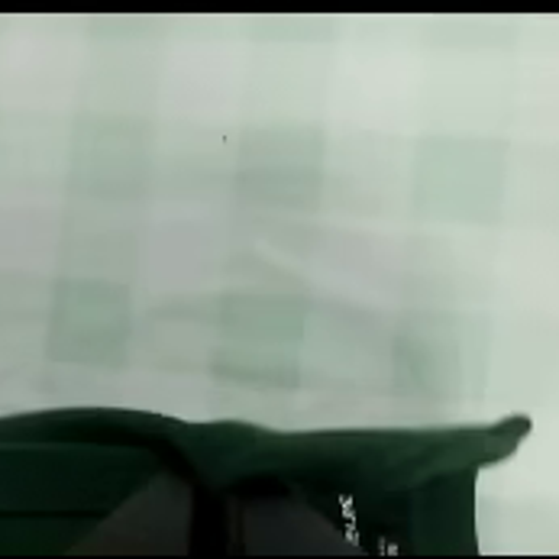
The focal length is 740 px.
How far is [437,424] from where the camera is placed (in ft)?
1.087

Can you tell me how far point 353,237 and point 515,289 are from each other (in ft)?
0.241

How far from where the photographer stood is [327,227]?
0.345 m

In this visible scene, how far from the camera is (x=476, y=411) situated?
33.2 cm

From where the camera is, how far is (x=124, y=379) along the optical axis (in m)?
0.338

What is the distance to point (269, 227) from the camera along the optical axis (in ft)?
1.139

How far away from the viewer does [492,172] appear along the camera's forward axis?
0.345 meters

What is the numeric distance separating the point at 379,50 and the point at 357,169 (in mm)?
56

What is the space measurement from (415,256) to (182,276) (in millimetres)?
106

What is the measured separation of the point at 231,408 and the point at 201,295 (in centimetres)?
5.4

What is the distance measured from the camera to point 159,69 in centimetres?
35.8

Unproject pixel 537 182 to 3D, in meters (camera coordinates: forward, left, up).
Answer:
(0.344, -0.113, 0.042)

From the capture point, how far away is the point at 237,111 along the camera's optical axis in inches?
14.01

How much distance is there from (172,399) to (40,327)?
0.237 ft

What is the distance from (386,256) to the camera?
34.3 cm

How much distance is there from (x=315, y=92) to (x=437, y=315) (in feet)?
0.386

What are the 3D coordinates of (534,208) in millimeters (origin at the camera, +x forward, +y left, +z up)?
(342, -112, 31)

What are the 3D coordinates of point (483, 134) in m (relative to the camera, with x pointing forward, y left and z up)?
(0.350, -0.091, 0.065)
